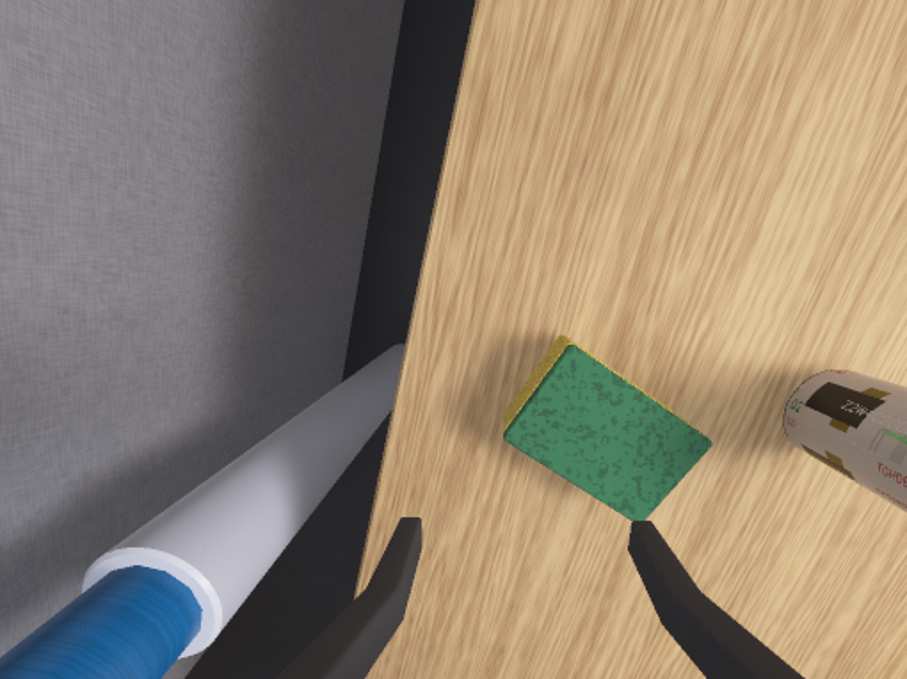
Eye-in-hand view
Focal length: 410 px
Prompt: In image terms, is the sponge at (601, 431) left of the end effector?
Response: no

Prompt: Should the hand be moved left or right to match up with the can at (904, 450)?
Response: right

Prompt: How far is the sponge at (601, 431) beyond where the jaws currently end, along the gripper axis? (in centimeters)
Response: 9.3 centimeters

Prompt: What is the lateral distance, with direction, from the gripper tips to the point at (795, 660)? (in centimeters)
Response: right: 21.1 centimeters

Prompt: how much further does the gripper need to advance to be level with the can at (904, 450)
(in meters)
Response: 0.055 meters

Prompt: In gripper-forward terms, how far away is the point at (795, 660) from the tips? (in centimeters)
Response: 12.6 centimeters

